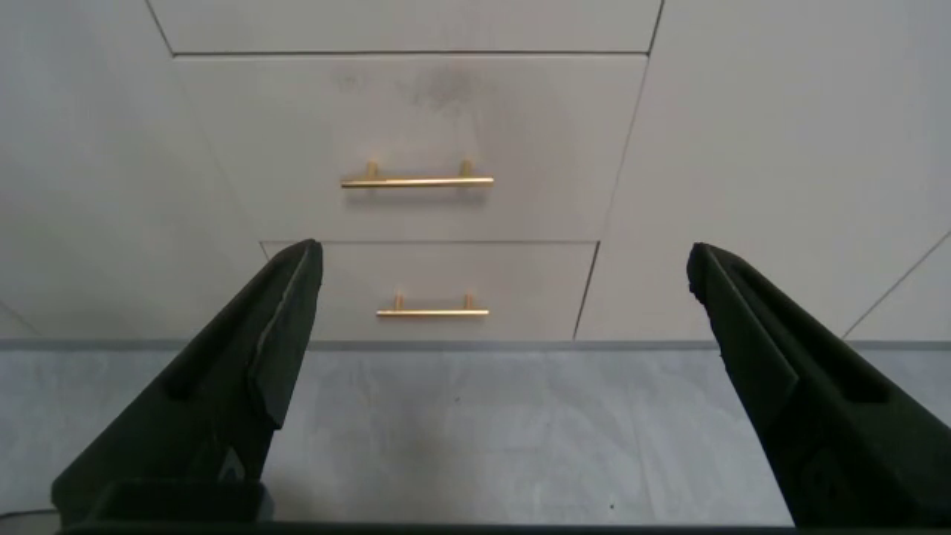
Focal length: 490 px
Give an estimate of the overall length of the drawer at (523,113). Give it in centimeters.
38.7
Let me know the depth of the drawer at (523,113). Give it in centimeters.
43.0
